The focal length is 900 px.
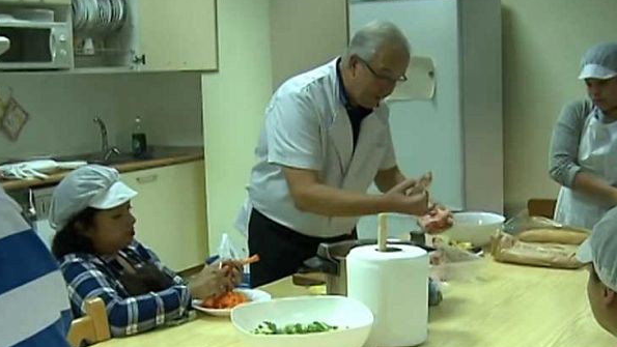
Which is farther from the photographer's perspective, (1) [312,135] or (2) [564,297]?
(1) [312,135]

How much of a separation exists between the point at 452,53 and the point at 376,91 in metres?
1.54

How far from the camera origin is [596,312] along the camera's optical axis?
1.50 metres

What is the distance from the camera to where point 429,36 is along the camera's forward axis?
14.2ft

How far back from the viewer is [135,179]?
513cm

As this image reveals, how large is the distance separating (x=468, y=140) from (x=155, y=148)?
8.00 feet

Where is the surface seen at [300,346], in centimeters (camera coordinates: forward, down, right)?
(178, 34, -2)

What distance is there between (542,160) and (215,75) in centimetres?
197

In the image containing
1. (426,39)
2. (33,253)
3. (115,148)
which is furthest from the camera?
(115,148)

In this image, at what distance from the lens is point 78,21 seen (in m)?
5.30

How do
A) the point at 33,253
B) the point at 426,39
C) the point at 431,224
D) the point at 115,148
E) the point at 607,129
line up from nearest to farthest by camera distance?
the point at 33,253 < the point at 431,224 < the point at 607,129 < the point at 426,39 < the point at 115,148

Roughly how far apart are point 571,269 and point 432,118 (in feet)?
5.84

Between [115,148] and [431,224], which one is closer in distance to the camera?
[431,224]

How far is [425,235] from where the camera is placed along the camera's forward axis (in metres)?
2.77

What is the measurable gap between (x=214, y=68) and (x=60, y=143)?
1.06 m

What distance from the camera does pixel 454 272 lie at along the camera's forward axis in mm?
2609

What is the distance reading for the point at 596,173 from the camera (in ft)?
11.8

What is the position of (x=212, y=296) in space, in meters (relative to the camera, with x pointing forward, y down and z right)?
(2.33, 0.32, -0.25)

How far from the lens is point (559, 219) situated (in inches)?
148

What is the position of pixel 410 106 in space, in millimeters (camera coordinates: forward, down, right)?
(4391, -329, 497)

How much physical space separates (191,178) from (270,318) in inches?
143

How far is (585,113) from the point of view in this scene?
143 inches
